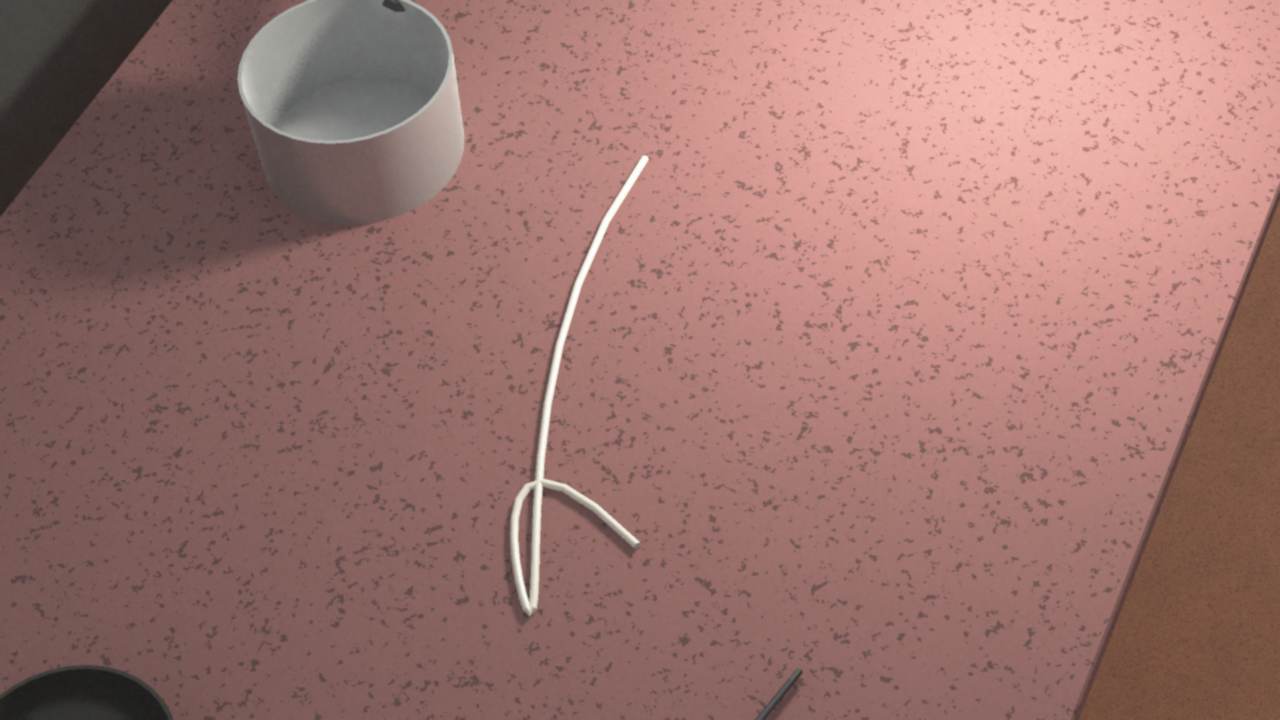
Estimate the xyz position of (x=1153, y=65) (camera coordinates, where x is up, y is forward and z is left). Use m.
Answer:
(0.240, 2.027, -0.418)

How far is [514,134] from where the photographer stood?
202.7 cm

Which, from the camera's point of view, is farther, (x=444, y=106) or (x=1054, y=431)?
(x=444, y=106)

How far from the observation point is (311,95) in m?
2.066

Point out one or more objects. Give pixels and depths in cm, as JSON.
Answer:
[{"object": "pot", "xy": [353, 95], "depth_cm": 206.2}]

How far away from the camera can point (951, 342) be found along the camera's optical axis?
1.859m

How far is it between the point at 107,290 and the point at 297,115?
224mm

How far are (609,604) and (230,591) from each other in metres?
0.270

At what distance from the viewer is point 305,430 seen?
1.848 metres

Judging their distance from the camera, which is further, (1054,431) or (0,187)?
(0,187)

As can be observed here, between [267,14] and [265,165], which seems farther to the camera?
[267,14]

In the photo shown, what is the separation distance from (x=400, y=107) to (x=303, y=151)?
0.155m

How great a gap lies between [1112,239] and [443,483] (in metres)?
0.548

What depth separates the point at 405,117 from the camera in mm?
2042

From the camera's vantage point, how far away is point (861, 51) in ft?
6.760

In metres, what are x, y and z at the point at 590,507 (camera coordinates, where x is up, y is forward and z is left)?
(-0.105, 1.780, 0.035)

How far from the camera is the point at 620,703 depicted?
5.516 feet

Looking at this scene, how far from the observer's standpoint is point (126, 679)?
65.52 inches
